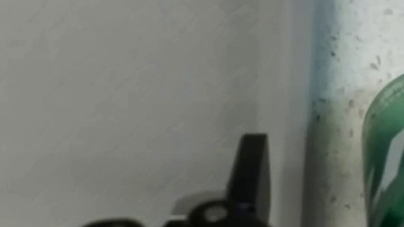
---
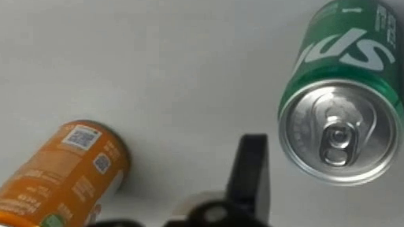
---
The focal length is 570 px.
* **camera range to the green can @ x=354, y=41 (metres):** 0.247
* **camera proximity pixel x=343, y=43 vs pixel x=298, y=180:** pixel x=343, y=43
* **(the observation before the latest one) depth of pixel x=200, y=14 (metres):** 0.217
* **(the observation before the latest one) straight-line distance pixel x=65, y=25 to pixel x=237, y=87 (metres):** 0.069
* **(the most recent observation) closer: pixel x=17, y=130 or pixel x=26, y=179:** pixel x=26, y=179
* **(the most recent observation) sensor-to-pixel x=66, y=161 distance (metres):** 0.381
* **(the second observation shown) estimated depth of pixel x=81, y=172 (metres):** 0.383
